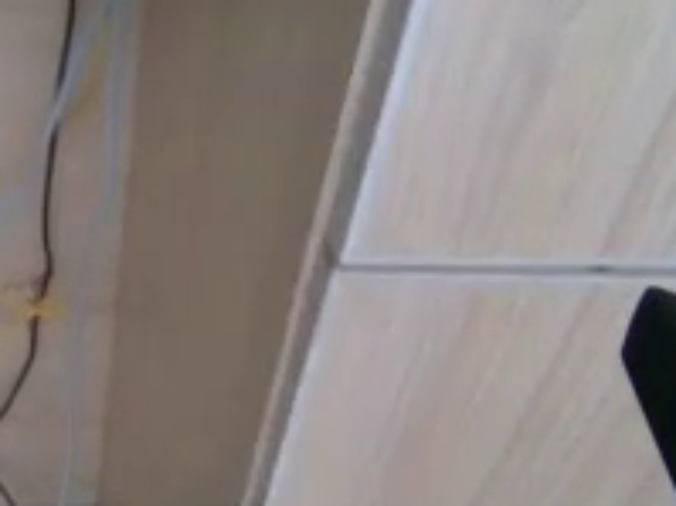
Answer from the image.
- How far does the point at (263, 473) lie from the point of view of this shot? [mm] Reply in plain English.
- Somewhere near 477 millimetres.
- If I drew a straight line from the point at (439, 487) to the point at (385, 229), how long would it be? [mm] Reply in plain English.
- The distance is about 161 millimetres.
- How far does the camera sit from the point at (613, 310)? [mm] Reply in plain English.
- Roughly 426 millimetres from the viewpoint.
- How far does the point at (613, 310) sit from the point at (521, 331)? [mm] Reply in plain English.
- About 32 millimetres apart.
